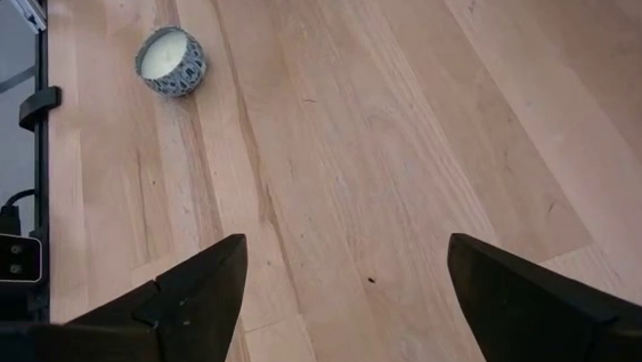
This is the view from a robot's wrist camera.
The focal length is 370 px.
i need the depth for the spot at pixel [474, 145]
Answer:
approx. 26.2 cm
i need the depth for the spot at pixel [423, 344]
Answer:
approx. 23.2 cm
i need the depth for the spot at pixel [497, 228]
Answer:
approx. 24.1 cm
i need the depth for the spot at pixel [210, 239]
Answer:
approx. 29.9 cm
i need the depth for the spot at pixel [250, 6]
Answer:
approx. 36.9 cm
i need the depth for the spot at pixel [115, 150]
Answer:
approx. 36.1 cm
